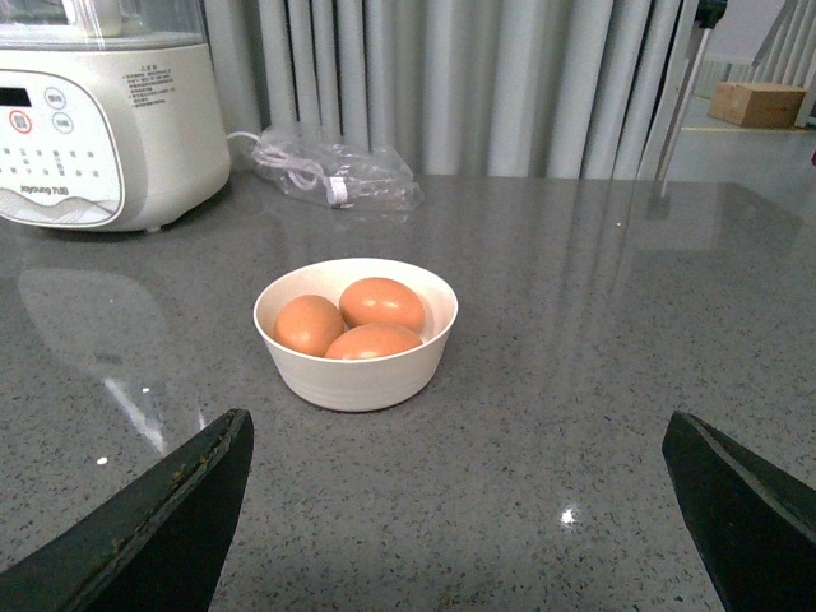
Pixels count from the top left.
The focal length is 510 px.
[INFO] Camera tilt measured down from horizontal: 30°
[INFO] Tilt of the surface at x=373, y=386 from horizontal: 74°
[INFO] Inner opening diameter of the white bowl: 4.3 in
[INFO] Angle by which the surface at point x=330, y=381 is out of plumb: 16°
